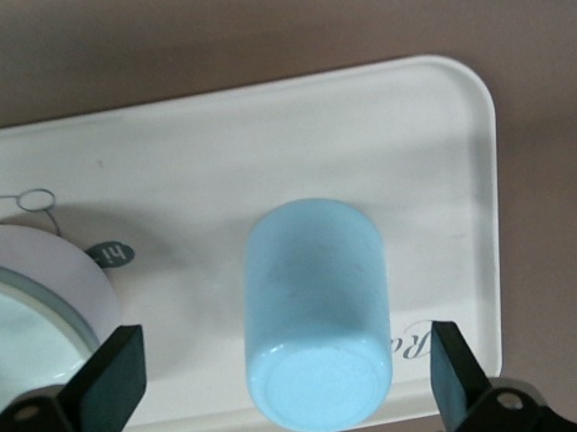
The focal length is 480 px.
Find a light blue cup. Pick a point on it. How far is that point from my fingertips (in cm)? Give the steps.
Where the fingertips would meet: at (290, 332), depth ≈ 16.4 cm
Light blue cup: at (318, 331), depth ≈ 17.3 cm
Ahead = object depth − fingertip depth = 17.3 − 16.4 = 0.9 cm
Right of the fingertips ≈ 1.0 cm
Down from the fingertips ≈ 0.3 cm
Total distance = √(ahead² + right² + down²) = √(0.9² + 1.0² + 0.3²) = 1.4 cm
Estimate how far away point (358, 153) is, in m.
0.236
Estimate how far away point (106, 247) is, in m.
0.249
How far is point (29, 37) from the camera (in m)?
0.209
